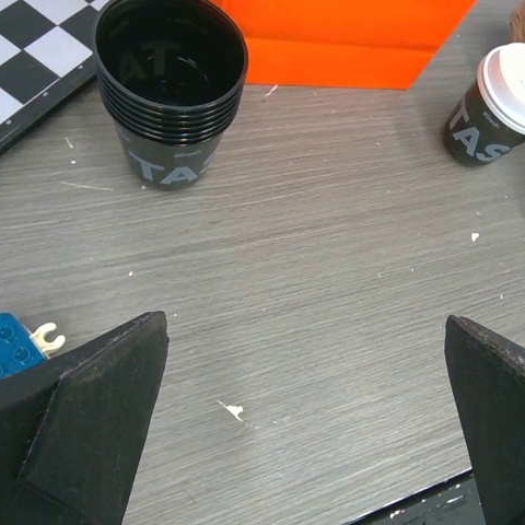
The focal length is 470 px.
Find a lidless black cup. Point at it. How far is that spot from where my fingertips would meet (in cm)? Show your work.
Where the fingertips would meet: pixel (304, 322), depth ≈ 14.9 cm
Lidless black cup: pixel (168, 43), depth ≈ 32.0 cm
Ahead = object depth - fingertip depth = 32.0 - 14.9 = 17.1 cm
Right of the fingertips ≈ -9.5 cm
Down from the fingertips ≈ -16.9 cm
Total distance = sqrt(ahead^2 + right^2 + down^2) = sqrt(17.1^2 + (-9.5)^2 + (-16.9)^2) = 25.9 cm
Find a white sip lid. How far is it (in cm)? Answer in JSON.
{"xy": [523, 84], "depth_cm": 40.2}
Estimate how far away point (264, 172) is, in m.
0.42
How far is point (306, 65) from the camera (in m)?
0.43
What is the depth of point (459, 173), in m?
0.49
